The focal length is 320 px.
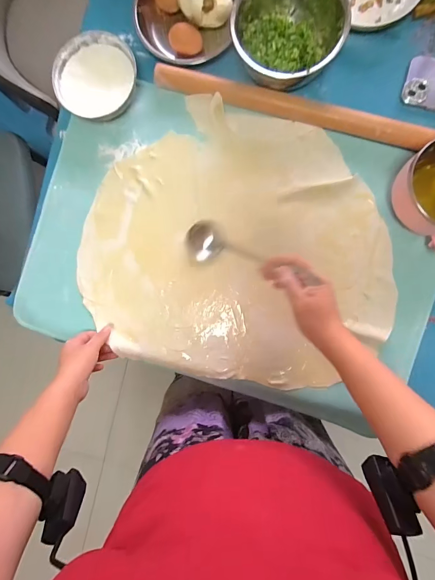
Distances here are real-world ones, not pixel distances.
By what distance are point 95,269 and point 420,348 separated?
565mm

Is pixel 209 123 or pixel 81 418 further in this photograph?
pixel 81 418

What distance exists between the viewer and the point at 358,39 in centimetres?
56.7

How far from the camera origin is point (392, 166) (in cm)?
52.0

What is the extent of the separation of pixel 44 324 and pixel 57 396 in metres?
0.215

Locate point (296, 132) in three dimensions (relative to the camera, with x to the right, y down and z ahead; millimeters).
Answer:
(133, -264, 541)

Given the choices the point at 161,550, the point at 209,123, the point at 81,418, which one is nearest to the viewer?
the point at 161,550

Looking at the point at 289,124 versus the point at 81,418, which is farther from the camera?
the point at 81,418

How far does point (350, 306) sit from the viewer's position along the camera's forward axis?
0.535 metres

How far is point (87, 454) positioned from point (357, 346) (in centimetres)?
124.7

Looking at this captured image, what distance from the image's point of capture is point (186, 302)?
55.8 centimetres

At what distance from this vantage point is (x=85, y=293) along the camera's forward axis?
571 millimetres

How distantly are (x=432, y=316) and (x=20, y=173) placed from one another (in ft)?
3.396

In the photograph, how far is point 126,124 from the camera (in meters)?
0.575

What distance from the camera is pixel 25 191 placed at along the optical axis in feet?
2.976

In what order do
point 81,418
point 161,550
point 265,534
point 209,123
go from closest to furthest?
point 161,550 → point 265,534 → point 209,123 → point 81,418

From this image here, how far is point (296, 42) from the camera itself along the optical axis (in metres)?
0.536

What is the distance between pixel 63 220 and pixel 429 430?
0.608 meters

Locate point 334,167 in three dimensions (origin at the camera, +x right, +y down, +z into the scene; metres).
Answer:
(0.195, -0.203, 0.534)

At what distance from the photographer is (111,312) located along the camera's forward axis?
56.8 centimetres

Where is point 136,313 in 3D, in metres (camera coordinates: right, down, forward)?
(-0.141, 0.041, 0.563)

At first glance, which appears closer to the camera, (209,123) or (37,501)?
(37,501)

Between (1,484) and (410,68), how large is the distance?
31.60 inches
